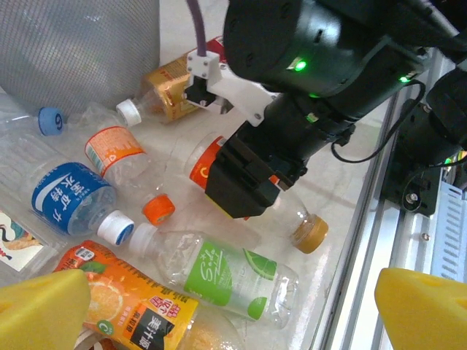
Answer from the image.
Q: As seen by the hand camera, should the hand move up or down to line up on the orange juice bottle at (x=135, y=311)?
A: down
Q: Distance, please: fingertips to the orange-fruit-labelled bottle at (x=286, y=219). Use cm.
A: 21.5
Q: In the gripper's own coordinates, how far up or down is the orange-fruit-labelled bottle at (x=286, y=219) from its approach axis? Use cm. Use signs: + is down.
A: 10.0
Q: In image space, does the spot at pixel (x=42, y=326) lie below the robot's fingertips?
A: yes
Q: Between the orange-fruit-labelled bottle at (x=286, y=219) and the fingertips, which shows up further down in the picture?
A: the fingertips
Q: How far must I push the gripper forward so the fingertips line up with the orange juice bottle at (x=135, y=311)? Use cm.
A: 9.0
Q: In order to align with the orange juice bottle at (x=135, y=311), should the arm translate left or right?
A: left
